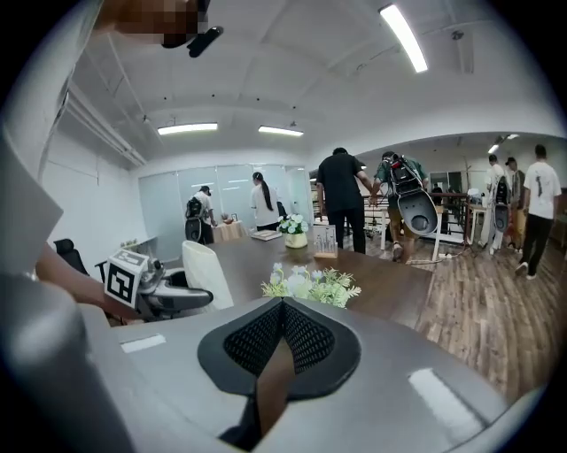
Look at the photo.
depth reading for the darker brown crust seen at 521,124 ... Darker brown crust not visible.
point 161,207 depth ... 2.71 m.
